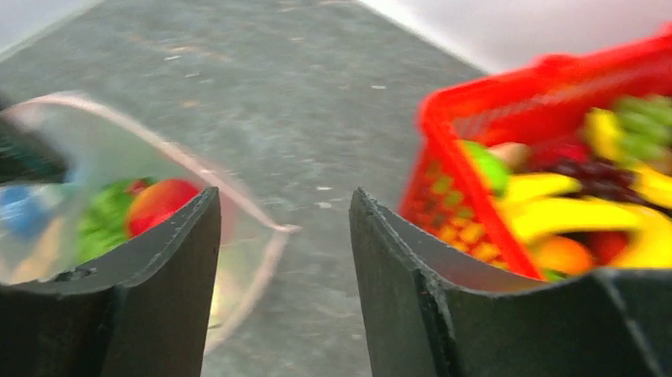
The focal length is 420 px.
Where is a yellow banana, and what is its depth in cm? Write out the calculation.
Position in the image: (603, 131)
Edge pixels: (600, 156), (606, 110)
Size in the image = √((606 - 600)² + (156 - 110)²) = 46 px
Physical size ≈ 5.1 cm
Distance from the camera = focal length × physical size / size in the image = 420 × 5.1 / 46 = 46.6 cm
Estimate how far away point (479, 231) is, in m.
0.32
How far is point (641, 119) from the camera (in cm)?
42.4
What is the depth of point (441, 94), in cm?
33.6
